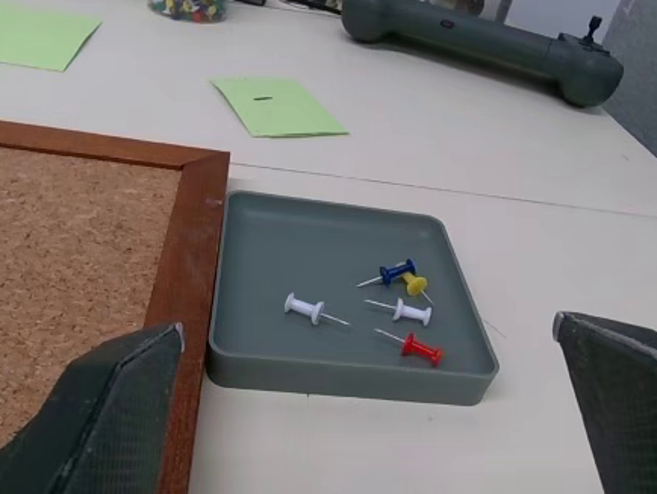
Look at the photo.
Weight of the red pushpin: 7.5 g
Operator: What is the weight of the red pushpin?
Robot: It's 7.5 g.
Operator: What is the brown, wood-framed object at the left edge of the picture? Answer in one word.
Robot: Corkboard
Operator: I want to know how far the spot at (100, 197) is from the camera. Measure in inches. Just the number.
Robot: 8.6
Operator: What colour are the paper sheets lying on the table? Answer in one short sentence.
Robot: The paper sheets are light green.
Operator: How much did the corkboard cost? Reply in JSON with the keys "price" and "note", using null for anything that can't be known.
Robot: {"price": null, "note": "The photo can't tell what the corkboard cost."}
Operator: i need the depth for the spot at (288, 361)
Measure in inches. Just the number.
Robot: 6.9
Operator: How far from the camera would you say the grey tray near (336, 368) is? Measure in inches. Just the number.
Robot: 7.1
